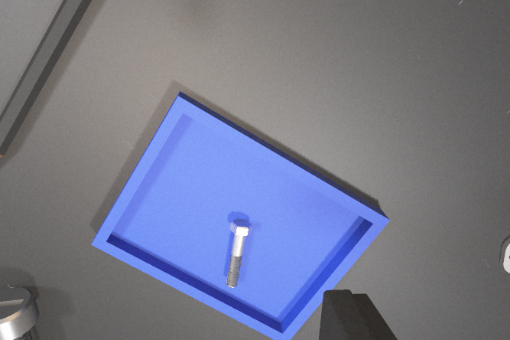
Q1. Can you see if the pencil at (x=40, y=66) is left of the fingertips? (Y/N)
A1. Y

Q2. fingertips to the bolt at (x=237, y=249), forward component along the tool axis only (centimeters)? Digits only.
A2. 11.3

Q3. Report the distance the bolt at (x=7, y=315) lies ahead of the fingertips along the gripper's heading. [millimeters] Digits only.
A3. 102

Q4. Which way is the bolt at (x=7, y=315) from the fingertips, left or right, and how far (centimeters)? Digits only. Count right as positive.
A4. -8.0

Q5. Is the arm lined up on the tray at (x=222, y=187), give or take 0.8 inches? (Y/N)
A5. N

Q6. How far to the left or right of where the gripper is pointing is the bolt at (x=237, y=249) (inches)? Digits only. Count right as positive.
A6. +1.3

